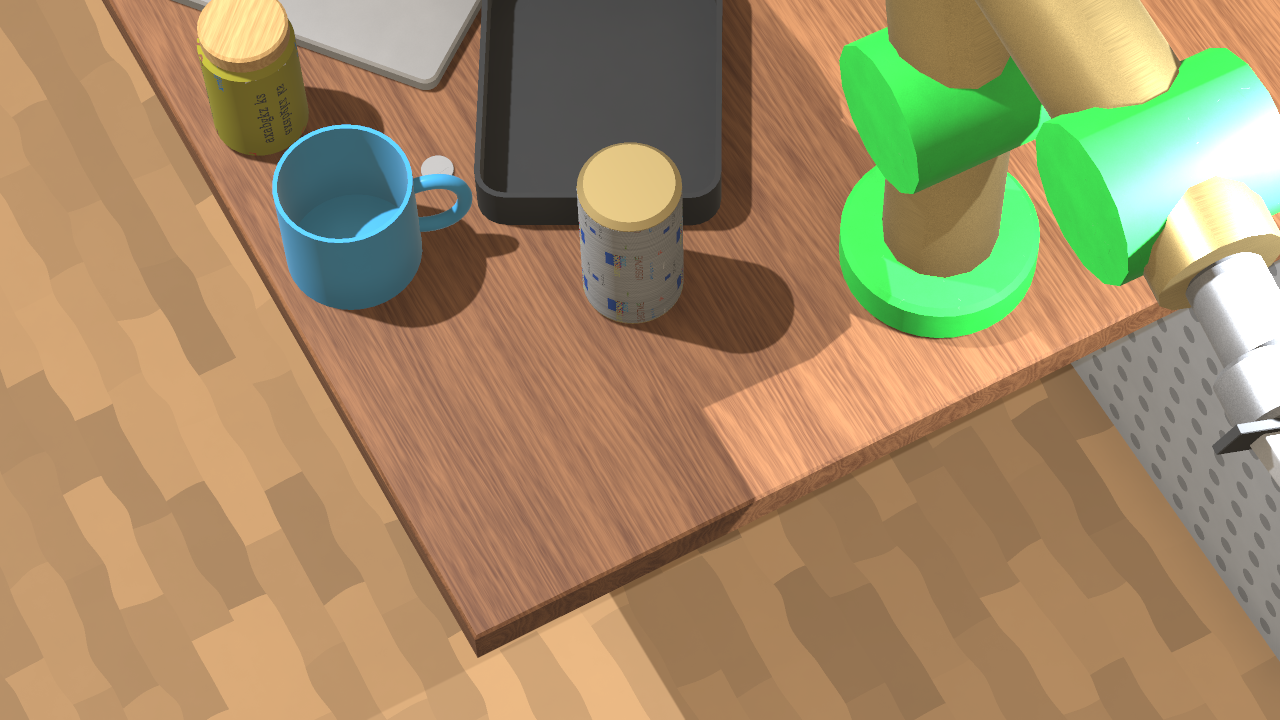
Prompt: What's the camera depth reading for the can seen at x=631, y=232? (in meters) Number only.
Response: 2.13

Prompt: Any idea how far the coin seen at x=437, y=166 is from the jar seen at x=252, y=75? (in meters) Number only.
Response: 0.15

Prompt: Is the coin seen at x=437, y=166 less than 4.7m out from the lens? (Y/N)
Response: Y

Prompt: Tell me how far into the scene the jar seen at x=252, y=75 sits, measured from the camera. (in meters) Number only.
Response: 2.22

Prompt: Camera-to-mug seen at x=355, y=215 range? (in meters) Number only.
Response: 2.28

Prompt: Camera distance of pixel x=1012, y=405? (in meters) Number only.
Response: 3.19

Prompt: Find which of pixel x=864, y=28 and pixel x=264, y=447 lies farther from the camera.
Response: pixel x=264, y=447

